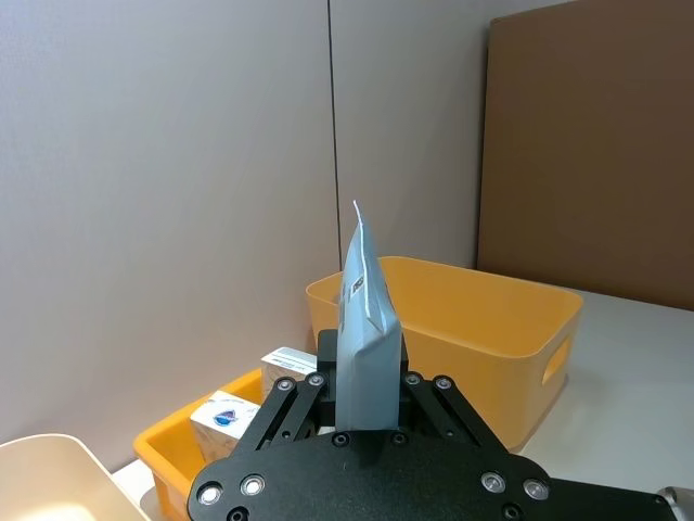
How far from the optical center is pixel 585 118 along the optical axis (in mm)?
747

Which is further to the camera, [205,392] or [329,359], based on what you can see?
[205,392]

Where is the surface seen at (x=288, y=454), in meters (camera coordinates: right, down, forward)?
(-0.015, 0.052, 0.115)

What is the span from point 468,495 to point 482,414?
0.349 metres

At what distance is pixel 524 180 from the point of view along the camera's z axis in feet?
2.785

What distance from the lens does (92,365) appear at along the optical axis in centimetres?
38.9

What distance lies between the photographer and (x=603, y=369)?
564 millimetres

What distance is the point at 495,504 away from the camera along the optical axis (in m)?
0.096

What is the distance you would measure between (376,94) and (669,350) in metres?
0.561

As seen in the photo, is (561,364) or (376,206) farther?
(376,206)

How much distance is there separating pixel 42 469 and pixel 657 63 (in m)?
0.939

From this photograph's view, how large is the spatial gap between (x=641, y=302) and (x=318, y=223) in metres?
0.613

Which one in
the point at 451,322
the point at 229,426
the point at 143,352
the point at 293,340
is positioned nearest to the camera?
the point at 229,426

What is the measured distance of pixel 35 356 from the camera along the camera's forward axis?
35.2 cm

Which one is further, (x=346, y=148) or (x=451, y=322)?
(x=451, y=322)

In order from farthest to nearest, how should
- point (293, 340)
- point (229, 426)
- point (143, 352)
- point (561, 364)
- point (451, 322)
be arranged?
point (451, 322)
point (293, 340)
point (561, 364)
point (143, 352)
point (229, 426)

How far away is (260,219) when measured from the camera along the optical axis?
0.507 meters

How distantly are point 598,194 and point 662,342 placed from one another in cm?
27.9

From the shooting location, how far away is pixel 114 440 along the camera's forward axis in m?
0.417

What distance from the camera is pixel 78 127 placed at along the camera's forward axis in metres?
0.347

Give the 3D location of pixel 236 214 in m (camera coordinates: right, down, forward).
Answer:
(-0.123, -0.054, 0.479)

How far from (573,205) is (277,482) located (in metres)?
0.841

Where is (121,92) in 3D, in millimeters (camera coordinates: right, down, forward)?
(-195, -147, 367)
